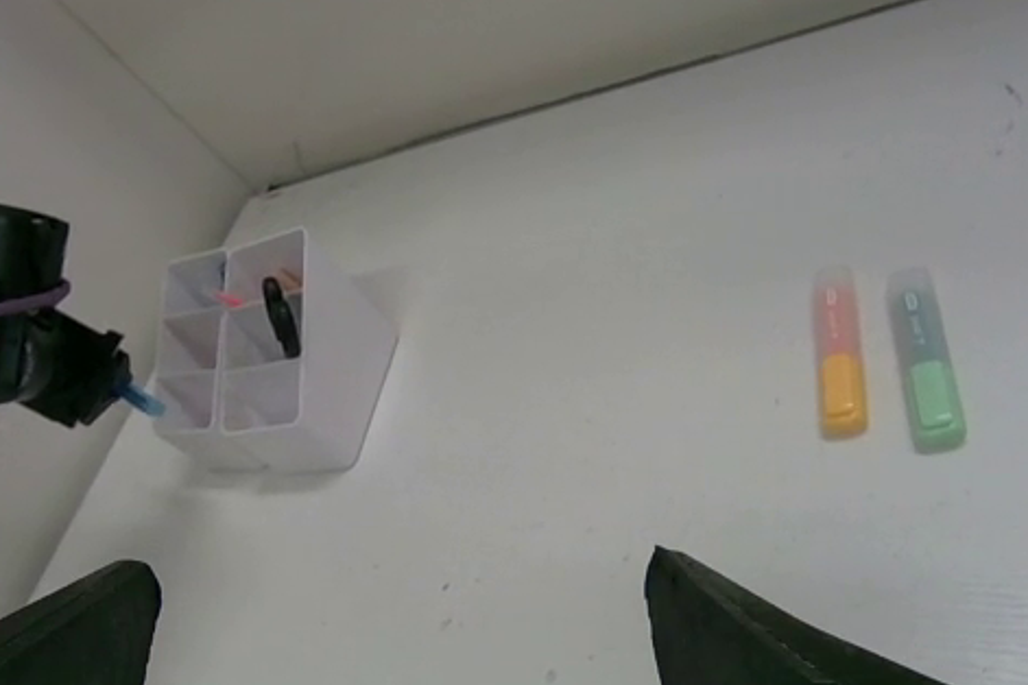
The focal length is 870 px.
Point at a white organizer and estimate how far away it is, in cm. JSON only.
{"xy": [254, 406], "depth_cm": 72.9}
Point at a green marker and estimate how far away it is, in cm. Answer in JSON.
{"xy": [928, 374], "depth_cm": 45.0}
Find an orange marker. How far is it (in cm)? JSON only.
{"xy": [834, 297], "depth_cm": 51.4}
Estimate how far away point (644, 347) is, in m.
0.595
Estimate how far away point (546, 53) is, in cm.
79.9
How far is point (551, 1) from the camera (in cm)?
74.9
